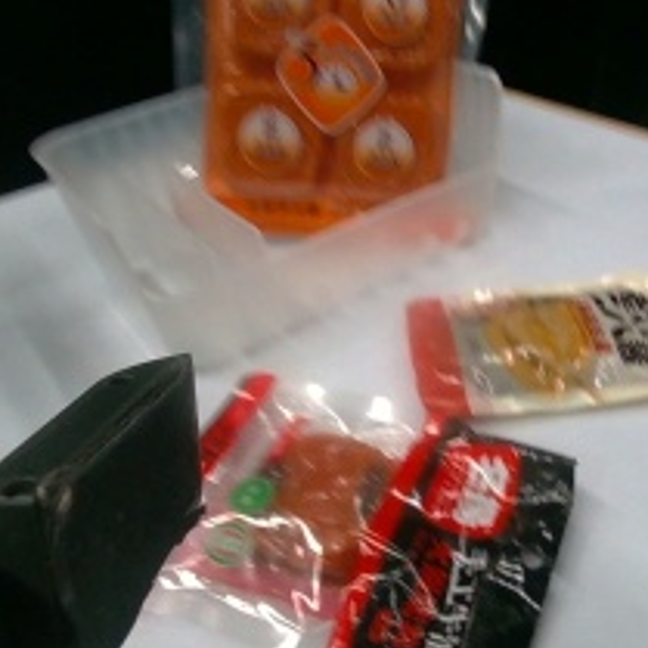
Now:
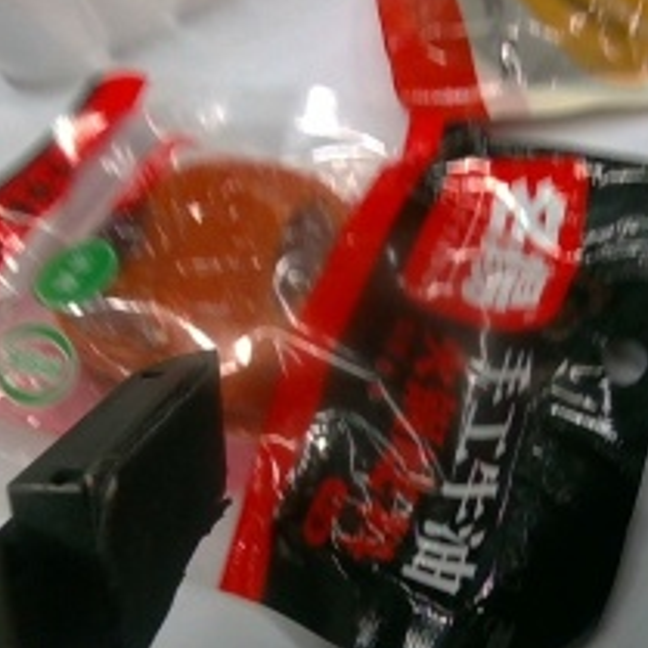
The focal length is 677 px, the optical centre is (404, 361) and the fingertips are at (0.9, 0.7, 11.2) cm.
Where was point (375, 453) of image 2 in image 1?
[406, 598]
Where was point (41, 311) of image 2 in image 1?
[233, 515]
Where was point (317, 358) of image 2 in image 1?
[377, 547]
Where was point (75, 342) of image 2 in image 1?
[251, 533]
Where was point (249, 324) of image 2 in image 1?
[343, 528]
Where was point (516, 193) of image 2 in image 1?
[481, 463]
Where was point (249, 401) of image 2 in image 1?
[341, 569]
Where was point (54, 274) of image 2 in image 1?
[238, 495]
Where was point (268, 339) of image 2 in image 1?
[352, 537]
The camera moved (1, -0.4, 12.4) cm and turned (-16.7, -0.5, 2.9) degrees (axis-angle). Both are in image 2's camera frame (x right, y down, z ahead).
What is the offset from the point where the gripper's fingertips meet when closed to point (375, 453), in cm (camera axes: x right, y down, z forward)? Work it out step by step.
Match in image 1: (406, 598)
Lens distortion: too large to triangulate
Depth by eye ~ 11.4 cm
Right of the camera = (x - centre x) * depth / focal length = (375 - 404) * 11.4 / 677 = -0.5 cm
Down from the camera = (y - centre y) * depth / focal length = (453 - 361) * 11.4 / 677 = 1.5 cm
From the fingertips = (right, down, depth) - fingertips = (-0.5, 1.5, 11.4) - (0.9, 0.7, 11.2) = (-1.4, 0.8, 0.2) cm
Between the fingers? yes
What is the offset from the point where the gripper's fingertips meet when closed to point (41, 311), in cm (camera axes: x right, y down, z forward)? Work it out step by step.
Match in image 1: (233, 515)
Lens distortion: small
With the camera's turn undone = (233, 515) rotated by (16.7, 0.5, -2.9) degrees = (246, 323)
Shift in x = 246 - 41 = 205 px
Pixels from centre = 246 - 404 = -158 px
Depth = (focal length * move right - pixels from centre * move ahead) / shift = (677 * 1 - (-158) * 12.4) / 205 = (677 - (-1959.2)) / 205 = 2636.2 / 205 = 12.9 cm
Right of the camera = (x - centre x) * depth / focal length = (41 - 404) * 12.9 / 677 = -6.9 cm
Down from the camera = (y - centre y) * depth / focal length = (311 - 361) * 12.9 / 677 = -1.0 cm
From the fingertips = (right, down, depth) - fingertips = (-6.9, -1.0, 12.9) - (0.9, 0.7, 11.2) = (-7.8, -1.7, 1.7) cm
Between the fingers? no
